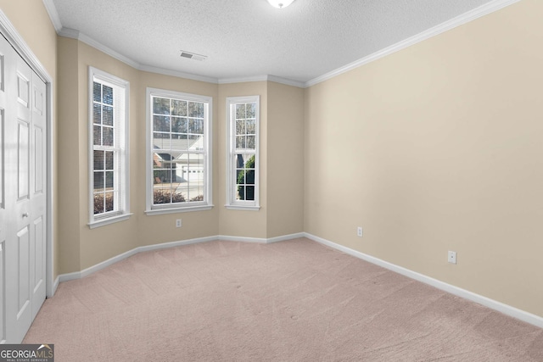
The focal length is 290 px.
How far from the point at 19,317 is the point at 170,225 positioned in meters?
2.55

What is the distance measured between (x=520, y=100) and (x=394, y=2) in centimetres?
138

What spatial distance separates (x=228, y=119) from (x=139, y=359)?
3687mm

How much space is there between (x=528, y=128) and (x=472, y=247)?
1.17 metres

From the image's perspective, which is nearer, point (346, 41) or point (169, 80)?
point (346, 41)

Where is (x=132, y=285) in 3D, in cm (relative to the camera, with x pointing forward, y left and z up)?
(312, 151, -114)

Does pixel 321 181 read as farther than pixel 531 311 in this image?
Yes

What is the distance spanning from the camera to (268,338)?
217 cm

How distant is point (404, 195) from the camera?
11.2 feet

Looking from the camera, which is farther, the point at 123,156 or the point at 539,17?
the point at 123,156

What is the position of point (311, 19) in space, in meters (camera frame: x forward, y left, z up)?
(2.90, -0.41, 1.63)

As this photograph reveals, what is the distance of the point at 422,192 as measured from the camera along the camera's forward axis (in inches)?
127

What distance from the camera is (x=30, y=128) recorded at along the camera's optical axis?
89.7 inches

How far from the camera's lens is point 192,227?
4.73 meters

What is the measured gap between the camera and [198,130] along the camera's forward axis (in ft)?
15.7

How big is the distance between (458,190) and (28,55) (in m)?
3.90

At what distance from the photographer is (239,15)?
2828 mm

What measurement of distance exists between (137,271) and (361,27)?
3800 mm

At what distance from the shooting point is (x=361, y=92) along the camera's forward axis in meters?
3.98

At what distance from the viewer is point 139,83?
13.9 ft

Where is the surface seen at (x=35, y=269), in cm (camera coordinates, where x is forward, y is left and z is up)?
(241, 198, -74)

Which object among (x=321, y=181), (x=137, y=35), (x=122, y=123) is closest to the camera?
(x=137, y=35)

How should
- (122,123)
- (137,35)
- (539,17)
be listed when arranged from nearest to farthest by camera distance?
(539,17) < (137,35) < (122,123)
